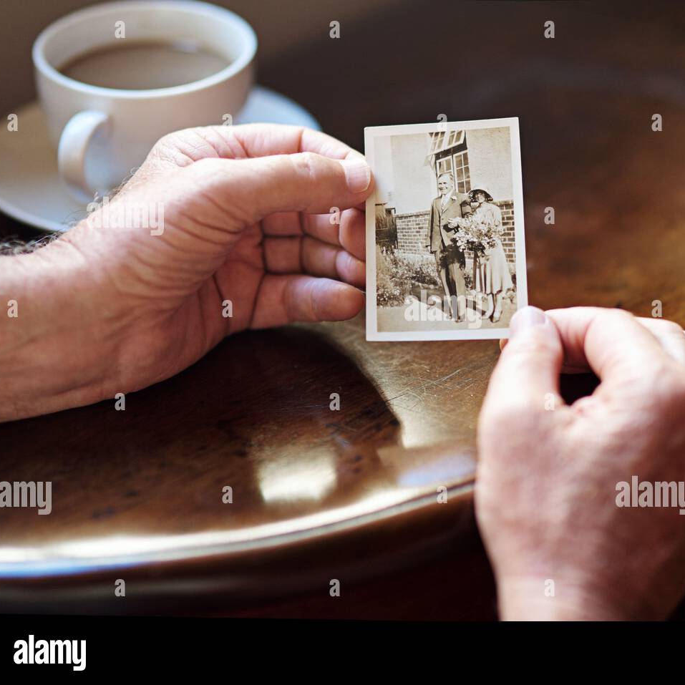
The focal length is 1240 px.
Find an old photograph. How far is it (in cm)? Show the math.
Location: (445, 231)
Opposite edges: (437, 338), (452, 123)
Size in the image = sqrt((452 - 437)**2 + (338 - 123)**2) = 216 px
True size ~ 8.3 cm
Distance = focal length * true size / size in the image = 1240 * 8.3 / 216 = 47.6 cm
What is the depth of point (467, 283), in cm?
47.5
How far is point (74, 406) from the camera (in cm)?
45.8
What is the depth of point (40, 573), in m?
0.395
